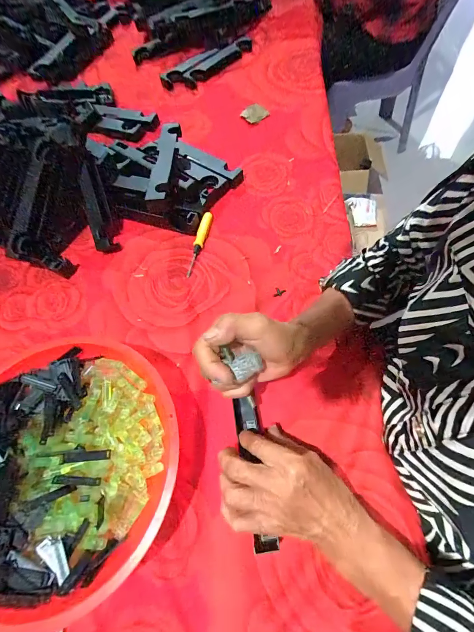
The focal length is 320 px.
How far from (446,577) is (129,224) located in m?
0.615

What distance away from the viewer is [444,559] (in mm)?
315

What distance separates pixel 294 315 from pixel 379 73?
97.6 centimetres

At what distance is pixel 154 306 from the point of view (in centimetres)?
45.6

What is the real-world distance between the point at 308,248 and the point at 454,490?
1.174 feet

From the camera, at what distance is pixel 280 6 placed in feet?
2.772

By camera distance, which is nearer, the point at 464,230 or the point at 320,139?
the point at 464,230

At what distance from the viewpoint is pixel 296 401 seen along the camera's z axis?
36.6cm

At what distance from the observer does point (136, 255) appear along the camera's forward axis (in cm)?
52.2

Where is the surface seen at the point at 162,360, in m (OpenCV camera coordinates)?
(-0.097, 0.058, 0.413)

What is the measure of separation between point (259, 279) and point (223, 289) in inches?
2.17

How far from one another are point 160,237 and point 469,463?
1.587ft

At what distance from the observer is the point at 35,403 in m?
0.344

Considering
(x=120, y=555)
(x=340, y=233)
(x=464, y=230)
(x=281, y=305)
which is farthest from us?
(x=340, y=233)

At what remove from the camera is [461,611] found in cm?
22.8

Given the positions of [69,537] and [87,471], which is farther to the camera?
[87,471]

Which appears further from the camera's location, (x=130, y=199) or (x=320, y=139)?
(x=320, y=139)

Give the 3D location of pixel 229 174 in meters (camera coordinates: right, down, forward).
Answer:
(-0.014, -0.248, 0.557)

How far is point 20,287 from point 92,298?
134mm

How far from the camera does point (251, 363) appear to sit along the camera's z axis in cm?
28.9

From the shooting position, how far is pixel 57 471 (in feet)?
1.070

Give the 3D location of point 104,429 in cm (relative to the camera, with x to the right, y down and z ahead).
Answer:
(-15.0, 12.9, 36.2)

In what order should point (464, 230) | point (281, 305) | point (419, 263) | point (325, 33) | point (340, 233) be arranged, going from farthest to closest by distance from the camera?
point (325, 33)
point (340, 233)
point (281, 305)
point (419, 263)
point (464, 230)
